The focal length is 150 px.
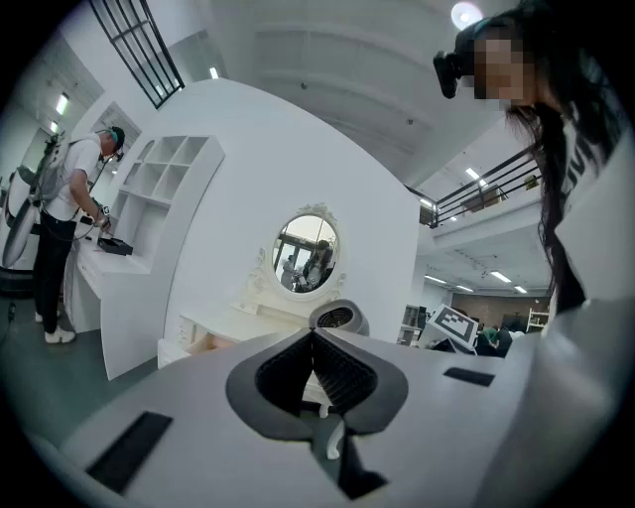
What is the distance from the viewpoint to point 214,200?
102.6cm

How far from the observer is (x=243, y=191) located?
1042 mm

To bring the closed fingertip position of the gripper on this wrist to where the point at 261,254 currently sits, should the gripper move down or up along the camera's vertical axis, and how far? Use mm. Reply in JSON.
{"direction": "up", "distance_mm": 47}

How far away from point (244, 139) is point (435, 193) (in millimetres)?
5719

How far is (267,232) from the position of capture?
1.00 metres

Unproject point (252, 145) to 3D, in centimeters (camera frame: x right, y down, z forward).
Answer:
(-55.1, -96.9, 111.1)

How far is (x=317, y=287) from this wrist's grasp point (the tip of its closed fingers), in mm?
903

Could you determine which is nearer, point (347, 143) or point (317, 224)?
point (317, 224)

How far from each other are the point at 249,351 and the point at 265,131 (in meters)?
1.67

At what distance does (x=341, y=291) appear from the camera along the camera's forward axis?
38.84 inches

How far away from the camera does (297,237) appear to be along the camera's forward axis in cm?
102.7

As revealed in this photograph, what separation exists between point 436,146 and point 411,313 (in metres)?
4.79

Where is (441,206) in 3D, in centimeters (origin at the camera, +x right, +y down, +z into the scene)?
(324.0, -119.8, 306.6)

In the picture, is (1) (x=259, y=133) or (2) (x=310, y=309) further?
(1) (x=259, y=133)

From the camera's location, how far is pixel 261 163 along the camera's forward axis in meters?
1.08

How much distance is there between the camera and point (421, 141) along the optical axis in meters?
3.25

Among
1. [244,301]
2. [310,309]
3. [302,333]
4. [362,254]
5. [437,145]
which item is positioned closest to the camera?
[302,333]

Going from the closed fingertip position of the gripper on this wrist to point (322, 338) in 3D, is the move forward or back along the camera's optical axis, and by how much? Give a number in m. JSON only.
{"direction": "back", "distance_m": 0.020}

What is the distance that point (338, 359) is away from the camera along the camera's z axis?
0.07 m

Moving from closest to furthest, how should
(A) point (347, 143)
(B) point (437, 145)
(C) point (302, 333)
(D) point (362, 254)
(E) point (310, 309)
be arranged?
1. (C) point (302, 333)
2. (E) point (310, 309)
3. (D) point (362, 254)
4. (A) point (347, 143)
5. (B) point (437, 145)

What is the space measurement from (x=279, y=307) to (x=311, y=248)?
0.44 meters

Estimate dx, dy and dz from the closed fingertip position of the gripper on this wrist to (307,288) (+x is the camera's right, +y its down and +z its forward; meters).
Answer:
(-0.056, 0.179, 0.877)

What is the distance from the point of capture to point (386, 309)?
3.363 feet

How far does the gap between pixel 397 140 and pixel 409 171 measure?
3.615ft

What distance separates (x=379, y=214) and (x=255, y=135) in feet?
4.36

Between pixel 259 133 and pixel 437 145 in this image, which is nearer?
pixel 259 133

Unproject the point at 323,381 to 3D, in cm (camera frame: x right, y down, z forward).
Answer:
(0.6, 8.5, 8.1)
